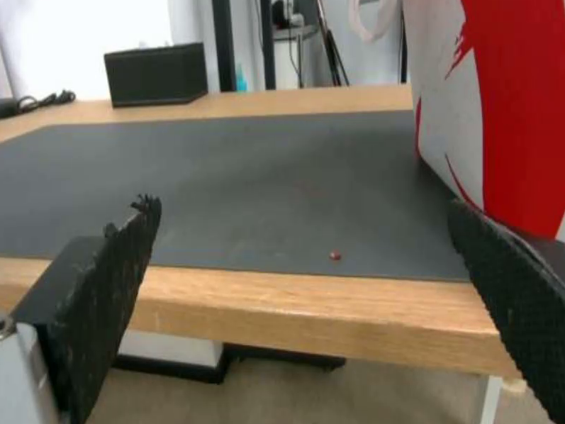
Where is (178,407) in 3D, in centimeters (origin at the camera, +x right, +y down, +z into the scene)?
(-34.3, 48.5, 113.8)

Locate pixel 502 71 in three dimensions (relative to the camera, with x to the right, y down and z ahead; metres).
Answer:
(0.124, -0.059, 0.194)

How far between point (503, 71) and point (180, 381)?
1241 millimetres

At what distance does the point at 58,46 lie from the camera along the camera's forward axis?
0.944 metres

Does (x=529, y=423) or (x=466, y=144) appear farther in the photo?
(x=529, y=423)

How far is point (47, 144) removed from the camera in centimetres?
59.3

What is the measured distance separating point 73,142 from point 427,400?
1.098 metres

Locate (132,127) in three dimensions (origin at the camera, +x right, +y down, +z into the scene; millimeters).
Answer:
(-283, -120, 643)

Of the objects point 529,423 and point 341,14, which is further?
point 341,14

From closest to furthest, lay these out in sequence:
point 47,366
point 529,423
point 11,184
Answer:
1. point 47,366
2. point 11,184
3. point 529,423

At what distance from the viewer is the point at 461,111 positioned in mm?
235

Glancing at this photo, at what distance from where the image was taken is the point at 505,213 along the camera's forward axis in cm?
21.7

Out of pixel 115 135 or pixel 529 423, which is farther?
pixel 529 423

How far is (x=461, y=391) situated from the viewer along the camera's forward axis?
1.106m

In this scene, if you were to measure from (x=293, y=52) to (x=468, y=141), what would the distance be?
71.77 inches

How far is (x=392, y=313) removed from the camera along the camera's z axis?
227mm

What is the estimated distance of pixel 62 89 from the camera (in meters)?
0.982

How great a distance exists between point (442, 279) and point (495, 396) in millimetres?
844

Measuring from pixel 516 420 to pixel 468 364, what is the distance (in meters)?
1.014

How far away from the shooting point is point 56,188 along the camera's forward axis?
428mm

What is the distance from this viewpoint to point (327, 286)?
0.821 ft

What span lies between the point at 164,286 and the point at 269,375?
101.9cm

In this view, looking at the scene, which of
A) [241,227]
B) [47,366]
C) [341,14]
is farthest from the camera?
[341,14]
